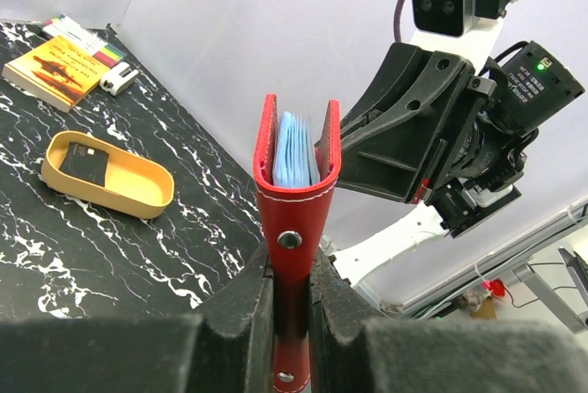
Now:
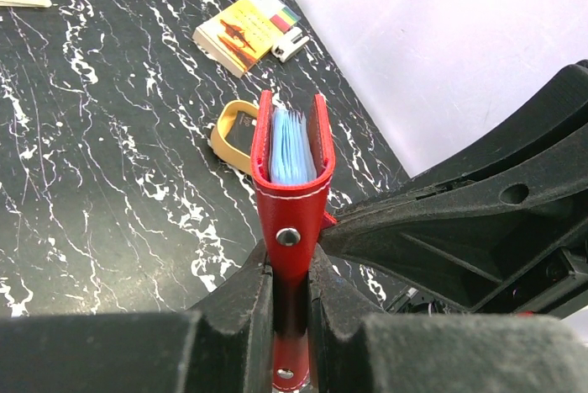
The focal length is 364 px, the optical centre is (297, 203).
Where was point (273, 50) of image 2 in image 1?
[101, 84]
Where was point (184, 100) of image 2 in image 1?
[1, 138]
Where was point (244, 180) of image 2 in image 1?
[89, 209]
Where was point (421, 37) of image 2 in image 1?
[242, 62]
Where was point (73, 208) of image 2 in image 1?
out of view
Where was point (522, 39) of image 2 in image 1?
[320, 56]
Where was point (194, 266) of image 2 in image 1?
[41, 302]
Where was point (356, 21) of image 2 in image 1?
[183, 54]
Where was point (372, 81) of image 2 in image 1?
[209, 106]
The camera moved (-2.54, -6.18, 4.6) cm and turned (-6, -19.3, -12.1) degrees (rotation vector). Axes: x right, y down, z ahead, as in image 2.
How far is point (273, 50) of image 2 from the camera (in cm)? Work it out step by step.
In image 1: (101, 84)
Lens distortion: small
Corrected for the turn = (101, 84) rotated by (6, 19.3, 12.1) degrees = (264, 30)
Disparity in y = 30 - 50 = -20 px
Pixels from centre = 30 - 203 = -173 px
Depth = (focal length * move down - pixels from centre * move ahead) / disparity = (364 * (-6.18) - (-173) * 4.6) / (-20) = (-2249.52 - (-795.8)) / (-20) = -1453.72 / (-20) = 72.7 cm
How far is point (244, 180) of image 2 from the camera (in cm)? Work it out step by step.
In image 1: (89, 209)
Lens distortion: small
Corrected for the turn = (89, 209) rotated by (6, 19.3, 12.1) degrees = (235, 145)
Disparity in y = 145 - 180 = -35 px
Pixels from centre = 145 - 203 = -58 px
Depth = (focal length * move down - pixels from centre * move ahead) / disparity = (364 * (-6.18) - (-58) * 4.6) / (-35) = (-2249.52 - (-266.8)) / (-35) = -1982.72 / (-35) = 56.6 cm
